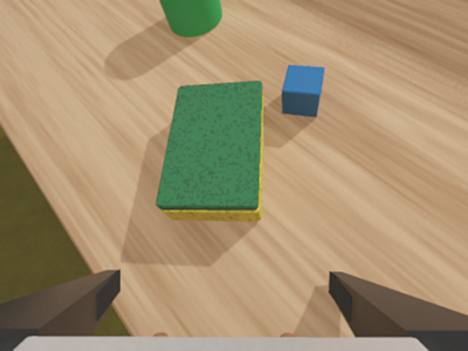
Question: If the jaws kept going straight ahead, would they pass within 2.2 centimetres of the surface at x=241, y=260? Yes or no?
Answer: yes

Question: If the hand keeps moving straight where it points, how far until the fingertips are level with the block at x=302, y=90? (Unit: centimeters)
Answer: 3.9

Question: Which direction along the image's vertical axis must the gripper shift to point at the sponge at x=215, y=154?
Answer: up

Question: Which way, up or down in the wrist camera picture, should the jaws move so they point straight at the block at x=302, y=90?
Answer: up

